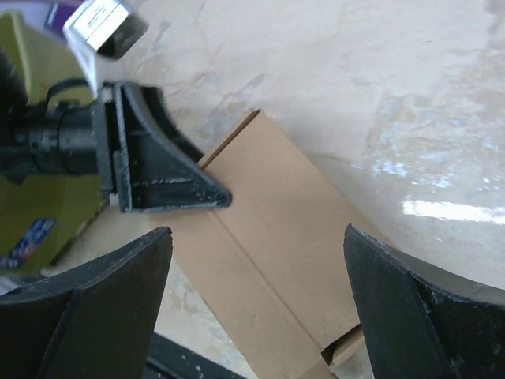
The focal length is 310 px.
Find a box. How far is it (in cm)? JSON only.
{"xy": [262, 258], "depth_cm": 24.7}
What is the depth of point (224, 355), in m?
0.333
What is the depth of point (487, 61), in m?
0.253
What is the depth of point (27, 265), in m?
0.489
